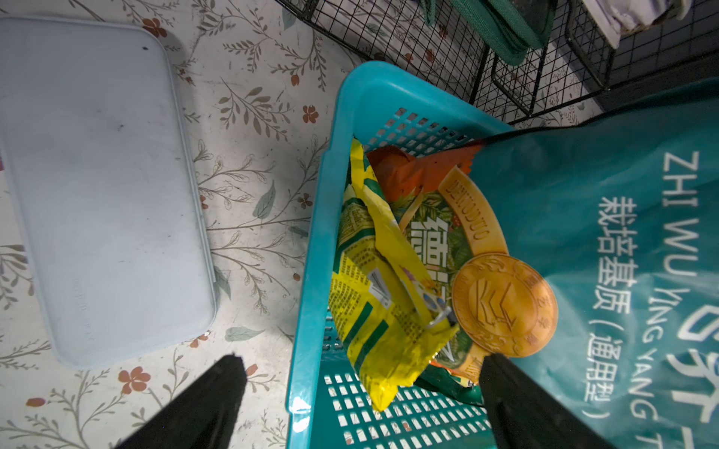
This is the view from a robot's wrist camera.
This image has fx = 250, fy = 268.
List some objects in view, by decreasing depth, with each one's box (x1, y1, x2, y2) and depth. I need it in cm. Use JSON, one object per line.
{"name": "green fabric pouch", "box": [452, 0, 557, 65], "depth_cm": 21.0}
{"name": "teal plastic basket", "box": [287, 62, 513, 449], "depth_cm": 17.6}
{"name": "white plastic tray", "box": [0, 17, 216, 369], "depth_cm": 15.8}
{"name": "yellow plastic packet", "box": [329, 140, 458, 411], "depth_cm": 13.1}

